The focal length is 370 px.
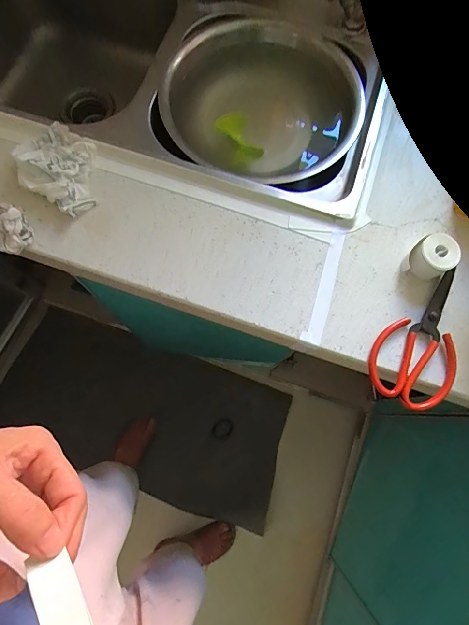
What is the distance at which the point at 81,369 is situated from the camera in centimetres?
122.6

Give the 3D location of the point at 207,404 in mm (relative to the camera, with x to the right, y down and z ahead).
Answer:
(-89, 307, 1218)

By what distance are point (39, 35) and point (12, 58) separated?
0.312ft

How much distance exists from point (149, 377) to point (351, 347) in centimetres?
92.2

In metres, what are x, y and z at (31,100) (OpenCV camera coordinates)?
(-0.467, -0.489, 0.844)

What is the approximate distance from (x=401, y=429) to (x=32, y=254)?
1.14 metres

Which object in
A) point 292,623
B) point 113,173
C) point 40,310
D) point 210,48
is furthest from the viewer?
point 40,310

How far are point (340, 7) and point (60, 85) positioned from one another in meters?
0.62

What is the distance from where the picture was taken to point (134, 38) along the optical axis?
0.86 meters

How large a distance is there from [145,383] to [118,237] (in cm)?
84.1

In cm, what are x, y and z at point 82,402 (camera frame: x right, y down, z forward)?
(-50.3, 29.7, 121.4)

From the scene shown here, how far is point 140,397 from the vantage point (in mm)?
1227

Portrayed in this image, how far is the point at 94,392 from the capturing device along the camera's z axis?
121.9 cm

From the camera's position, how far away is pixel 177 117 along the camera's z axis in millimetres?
584

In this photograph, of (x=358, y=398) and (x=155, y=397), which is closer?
(x=358, y=398)

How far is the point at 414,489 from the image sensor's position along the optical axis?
3.602 feet

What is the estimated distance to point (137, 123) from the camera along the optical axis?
523mm

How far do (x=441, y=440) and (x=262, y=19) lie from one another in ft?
3.82

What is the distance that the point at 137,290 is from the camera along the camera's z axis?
467 millimetres

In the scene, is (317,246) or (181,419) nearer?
(317,246)

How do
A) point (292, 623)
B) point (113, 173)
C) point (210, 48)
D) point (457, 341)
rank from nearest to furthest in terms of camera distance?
point (457, 341) < point (113, 173) < point (210, 48) < point (292, 623)

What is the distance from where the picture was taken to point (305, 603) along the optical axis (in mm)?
1002
